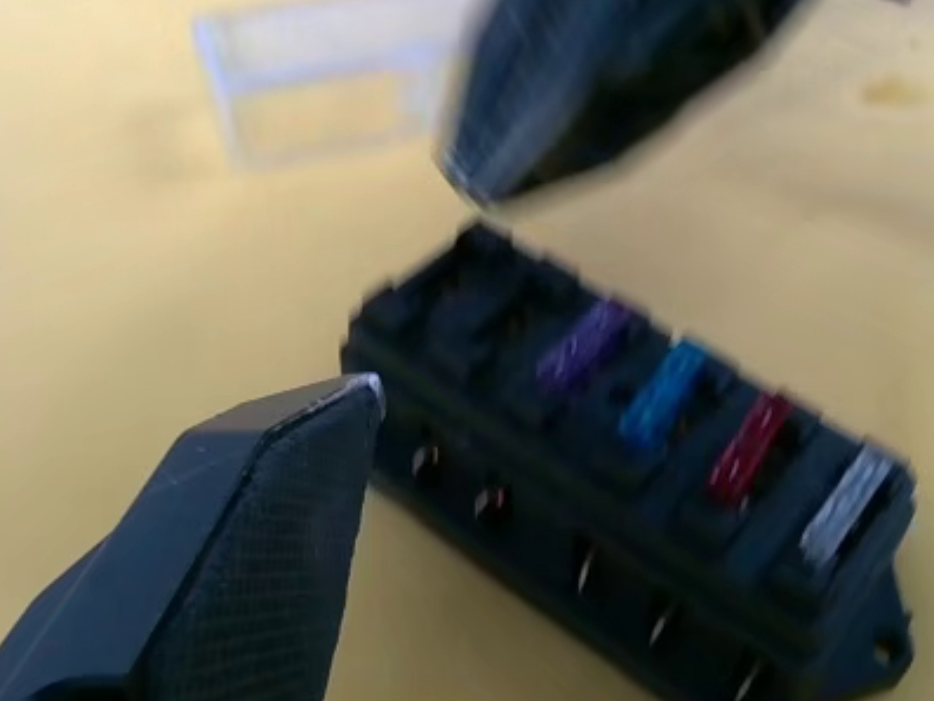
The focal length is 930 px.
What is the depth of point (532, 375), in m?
0.143
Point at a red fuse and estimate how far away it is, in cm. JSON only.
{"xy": [732, 476], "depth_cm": 13.1}
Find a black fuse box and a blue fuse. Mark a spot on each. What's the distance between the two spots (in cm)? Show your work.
Black fuse box: pixel (681, 511), depth ≈ 12.8 cm
Blue fuse: pixel (648, 422), depth ≈ 13.6 cm
Difference across the image ≈ 1.2 cm
Depth difference = 13.6 - 12.8 = 0.8 cm
Total distance = √(difference across the image² + depth difference²) = √(1.2² + 0.8²) = 1.4 cm
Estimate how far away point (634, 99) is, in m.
0.121
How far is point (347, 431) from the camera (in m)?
0.093
